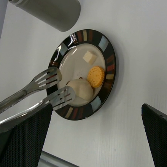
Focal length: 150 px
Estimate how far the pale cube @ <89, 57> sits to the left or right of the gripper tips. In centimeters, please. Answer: Around 1.8 cm to the left.
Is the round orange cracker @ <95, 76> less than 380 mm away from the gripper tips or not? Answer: Yes.
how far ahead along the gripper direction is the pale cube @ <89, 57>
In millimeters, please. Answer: It's 194 mm.
